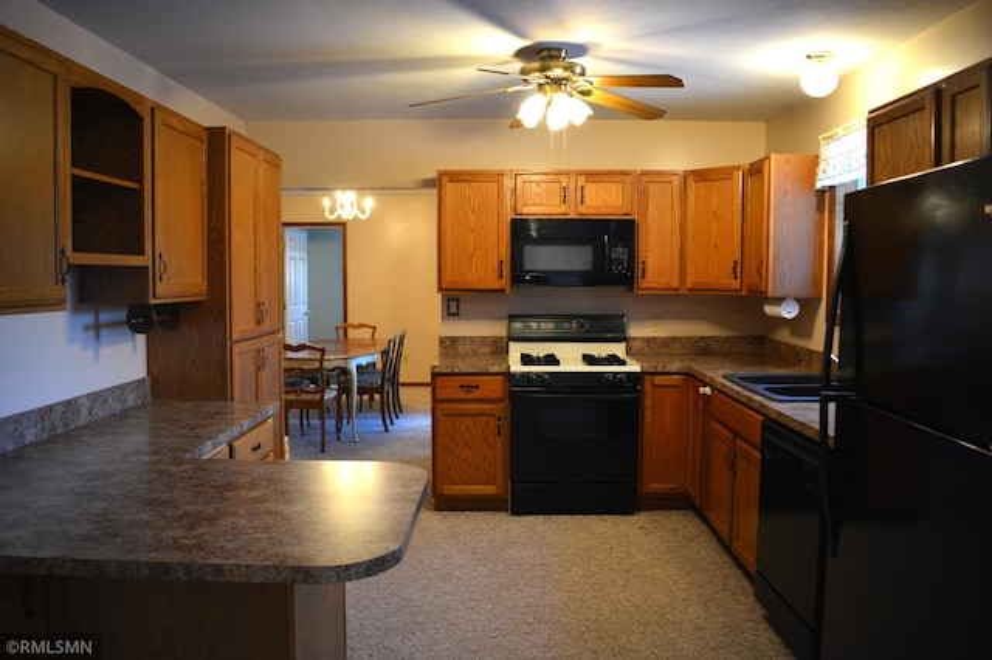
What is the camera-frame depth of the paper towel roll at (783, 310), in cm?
381.1
